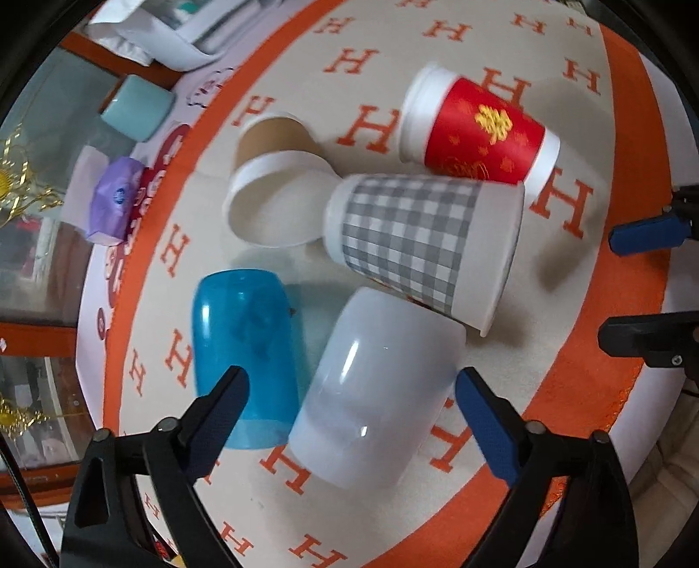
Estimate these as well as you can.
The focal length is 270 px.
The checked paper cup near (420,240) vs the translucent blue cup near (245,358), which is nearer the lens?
The checked paper cup, I think.
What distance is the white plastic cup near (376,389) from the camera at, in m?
Depth: 0.104 m.
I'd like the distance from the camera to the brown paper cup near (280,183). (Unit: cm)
I'd estimate 12.6 cm.
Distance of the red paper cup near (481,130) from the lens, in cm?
Around 9.5 cm.
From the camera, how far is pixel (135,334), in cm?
Somewhere near 26.1 cm.
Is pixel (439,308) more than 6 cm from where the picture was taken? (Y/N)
Y
